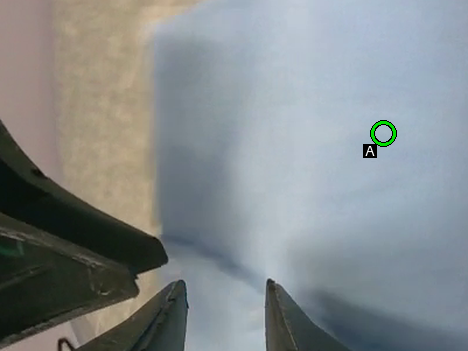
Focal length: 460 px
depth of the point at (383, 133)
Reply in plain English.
From the lens, the point at (383, 133) is about 17.0 centimeters away.

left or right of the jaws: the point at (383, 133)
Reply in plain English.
For alignment with the point at (383, 133), the direction of travel is right.

